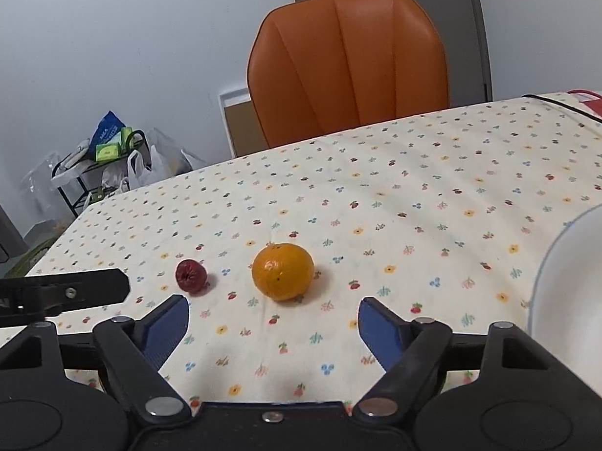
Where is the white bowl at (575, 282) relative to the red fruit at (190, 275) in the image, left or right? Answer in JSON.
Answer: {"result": "right"}
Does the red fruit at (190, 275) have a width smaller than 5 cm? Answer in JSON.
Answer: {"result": true}
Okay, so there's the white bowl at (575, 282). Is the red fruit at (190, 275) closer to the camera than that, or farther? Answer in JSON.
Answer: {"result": "farther"}
